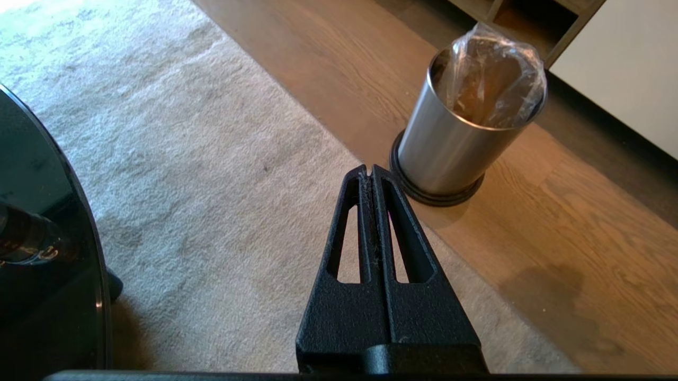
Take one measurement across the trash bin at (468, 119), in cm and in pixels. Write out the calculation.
Physical size ≈ 17.9 cm
Endpoints: (424, 84), (505, 148)
Apparent size = √((505 - 424)² + (148 - 84)²) = 103 px
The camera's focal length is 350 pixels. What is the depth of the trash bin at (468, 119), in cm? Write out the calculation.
Depth = focal length · physical size / apparent size = 350 · 17.9 / 103 = 60.8 cm
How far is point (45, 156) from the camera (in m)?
0.352
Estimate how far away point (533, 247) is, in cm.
78.2
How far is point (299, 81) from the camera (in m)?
0.940
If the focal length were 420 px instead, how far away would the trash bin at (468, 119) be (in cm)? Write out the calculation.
Depth = focal length · physical size / apparent size = 420 · 17.9 / 103 = 73.0 cm
